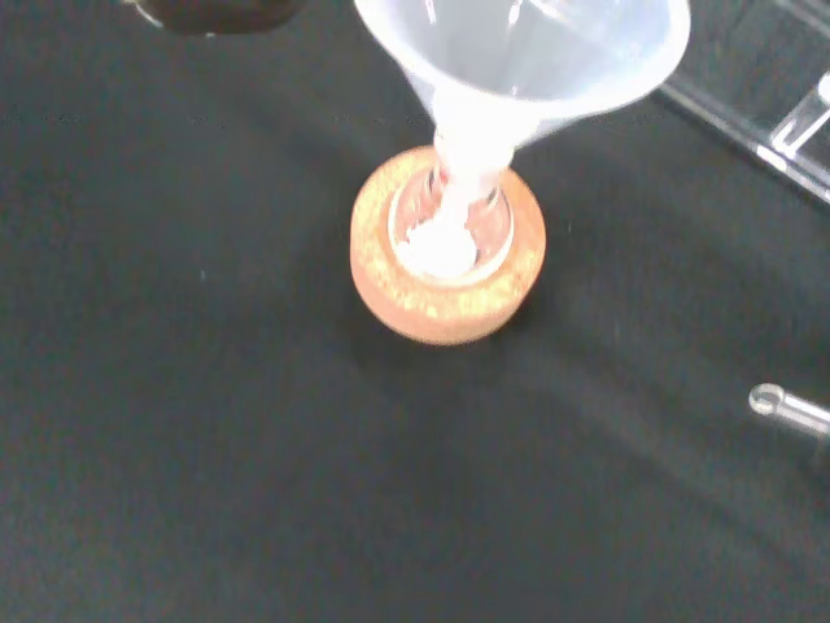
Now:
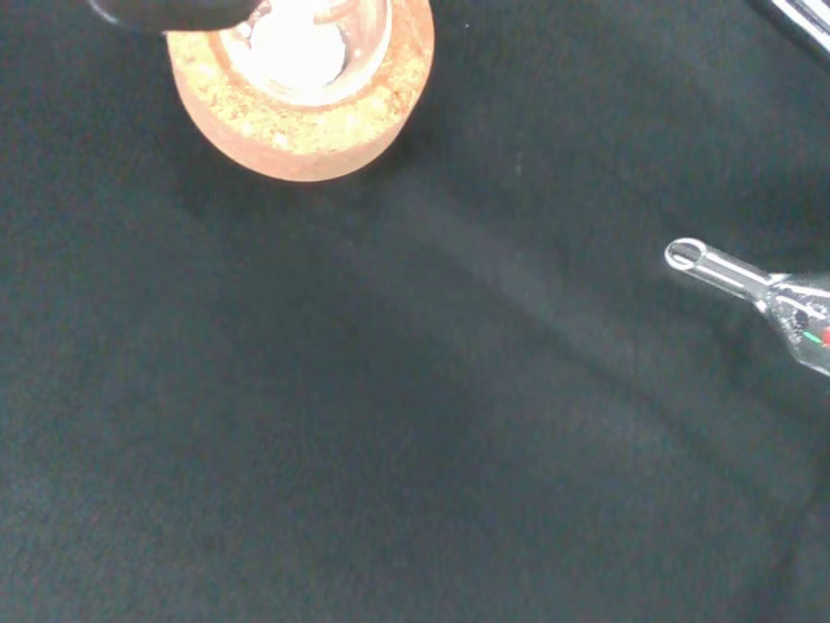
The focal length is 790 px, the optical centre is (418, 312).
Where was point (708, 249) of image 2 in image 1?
[786, 394]
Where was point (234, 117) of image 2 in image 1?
[398, 296]
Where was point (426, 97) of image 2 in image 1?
[539, 279]
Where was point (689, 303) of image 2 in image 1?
[775, 443]
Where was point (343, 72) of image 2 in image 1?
[475, 264]
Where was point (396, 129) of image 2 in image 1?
[517, 302]
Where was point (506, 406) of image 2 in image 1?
[618, 529]
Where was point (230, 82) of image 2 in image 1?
[396, 272]
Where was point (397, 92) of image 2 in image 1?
[519, 275]
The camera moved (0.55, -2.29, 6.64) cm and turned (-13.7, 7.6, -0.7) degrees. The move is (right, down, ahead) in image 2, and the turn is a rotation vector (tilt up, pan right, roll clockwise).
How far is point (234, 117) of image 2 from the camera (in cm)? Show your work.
Match in image 1: (398, 296)
Lens distortion: small
Without the rotation = (398, 296) rotated by (13.7, -7.6, 0.7) degrees = (291, 100)
Shift in x = 291 − 234 = 57 px
Pixels from centre = 291 − 418 = -127 px
Depth = (focal length × move right − pixels from centre × move ahead) ÷ shift = (790 × 0.55 − (-127) × 6.64) ÷ 57 = (434.5 − (-843.28)) ÷ 57 = 1277.78 ÷ 57 = 22.4 cm
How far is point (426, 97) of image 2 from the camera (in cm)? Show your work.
Match in image 1: (539, 279)
Lens distortion: small
Without the rotation = (539, 279) rotated by (13.7, -7.6, 0.7) degrees = (437, 86)
Shift in x = 437 − 426 = 11 px
Pixels from centre = 437 − 418 = 19 px
Depth = (focal length × move right − pixels from centre × move ahead) ÷ shift = (790 × 0.55 − 19 × 6.64) ÷ 11 = (434.5 − 126.16) ÷ 11 = 308.34 ÷ 11 = 28.0 cm
